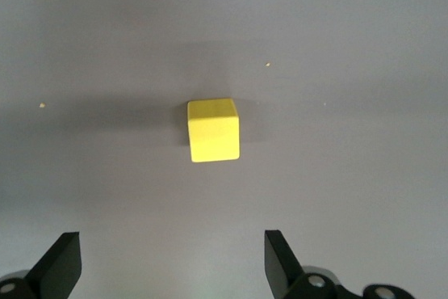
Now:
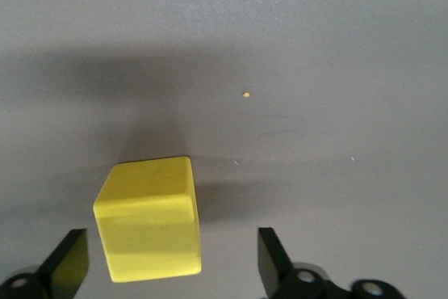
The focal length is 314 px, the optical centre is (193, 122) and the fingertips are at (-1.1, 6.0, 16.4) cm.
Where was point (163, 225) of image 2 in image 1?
[222, 132]
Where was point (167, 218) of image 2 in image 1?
[225, 128]
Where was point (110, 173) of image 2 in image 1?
[188, 105]
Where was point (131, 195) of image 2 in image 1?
[206, 116]
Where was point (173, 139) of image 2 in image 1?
[223, 88]
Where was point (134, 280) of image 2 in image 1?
[203, 160]
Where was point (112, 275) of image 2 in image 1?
[192, 157]
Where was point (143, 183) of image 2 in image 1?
[210, 111]
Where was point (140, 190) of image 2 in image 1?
[210, 114]
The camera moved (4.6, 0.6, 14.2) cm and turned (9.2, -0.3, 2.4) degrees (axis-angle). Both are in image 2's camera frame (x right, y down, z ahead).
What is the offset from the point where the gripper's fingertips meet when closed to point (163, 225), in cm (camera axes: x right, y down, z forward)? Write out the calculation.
Match in image 1: (222, 132)
Lens distortion: small
Without the rotation = (222, 132) rotated by (-9.2, 0.3, -2.4) degrees = (226, 182)
Disparity in x = 226 − 163 = 63 px
Pixels from centre = 226 − 193 = 33 px
Depth = (focal length × move right − pixels from centre × move ahead) ÷ disparity = (314 × 4.6 − 33 × 14.2) ÷ 63 = (1444.4 − 468.6) ÷ 63 = 975.8 ÷ 63 = 15.5 cm
Right of the camera = (x − centre x) × depth ÷ focal length = (163 − 193) × 15.5 ÷ 314 = -1.5 cm
Down from the camera = (y − centre y) × depth ÷ focal length = (225 − 122) × 15.5 ÷ 314 = 5.1 cm
Offset = (right, down, depth) − fingertips = (-1.5, 5.1, 15.5) − (-1.1, 6.0, 16.4) = (-0.4, -0.9, -0.9) cm
Would the fingertips close on that exact spot? yes
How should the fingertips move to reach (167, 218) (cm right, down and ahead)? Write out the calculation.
Match in image 1: (225, 128)
Lens distortion: small
Without the rotation = (225, 128) rotated by (-9.2, 0.3, -2.4) degrees = (228, 178)
Disparity in x = 228 − 167 = 61 px
Pixels from centre = 228 − 193 = 35 px
Depth = (focal length × move right − pixels from centre × move ahead) ÷ disparity = (314 × 4.6 − 35 × 14.2) ÷ 61 = (1444.4 − 497) ÷ 61 = 947.4 ÷ 61 = 15.5 cm
Right of the camera = (x − centre x) × depth ÷ focal length = (167 − 193) × 15.5 ÷ 314 = -1.3 cm
Down from the camera = (y − centre y) × depth ÷ focal length = (218 − 122) × 15.5 ÷ 314 = 4.7 cm
Offset = (right, down, depth) − fingertips = (-1.3, 4.7, 15.5) − (-1.1, 6.0, 16.4) = (-0.2, -1.3, -0.9) cm
Would the fingertips close on that exact spot? maybe
